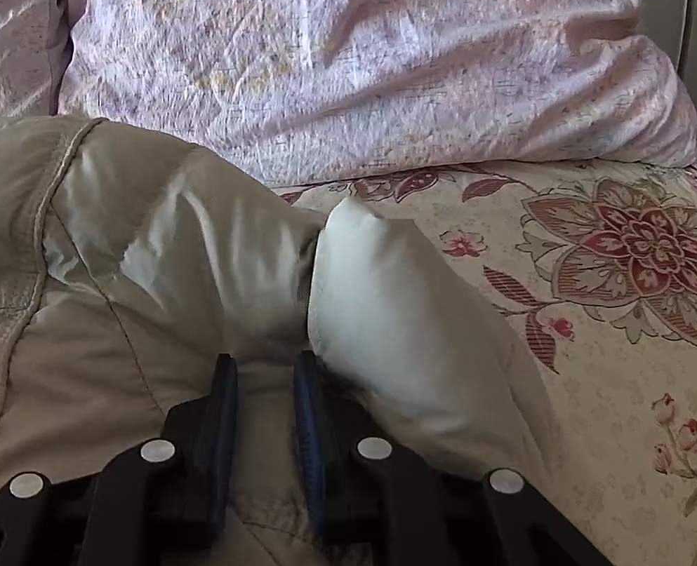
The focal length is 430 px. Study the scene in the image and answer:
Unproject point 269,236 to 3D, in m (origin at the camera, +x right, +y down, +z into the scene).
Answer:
(-0.023, -0.014, 0.126)

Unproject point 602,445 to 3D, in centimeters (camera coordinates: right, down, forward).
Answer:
(11.6, 7.2, 15.8)

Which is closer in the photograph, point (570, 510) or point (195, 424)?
point (195, 424)

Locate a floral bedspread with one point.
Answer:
(653, 330)

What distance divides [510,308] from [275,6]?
0.238 metres

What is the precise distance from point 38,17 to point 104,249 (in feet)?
1.052

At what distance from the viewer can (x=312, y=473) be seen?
0.248 feet

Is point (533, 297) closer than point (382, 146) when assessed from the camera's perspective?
Yes

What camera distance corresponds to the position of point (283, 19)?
25.0cm

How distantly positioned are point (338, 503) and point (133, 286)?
8.7 cm

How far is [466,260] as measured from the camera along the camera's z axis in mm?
240

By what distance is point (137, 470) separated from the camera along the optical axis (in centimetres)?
6.4

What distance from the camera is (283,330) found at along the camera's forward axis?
126 millimetres

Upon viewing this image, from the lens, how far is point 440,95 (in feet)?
0.889

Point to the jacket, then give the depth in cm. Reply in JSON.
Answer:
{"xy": [57, 239], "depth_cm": 11.0}

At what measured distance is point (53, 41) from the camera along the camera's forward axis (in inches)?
10.74

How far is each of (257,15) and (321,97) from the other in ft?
0.243

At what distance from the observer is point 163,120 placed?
11.21 inches
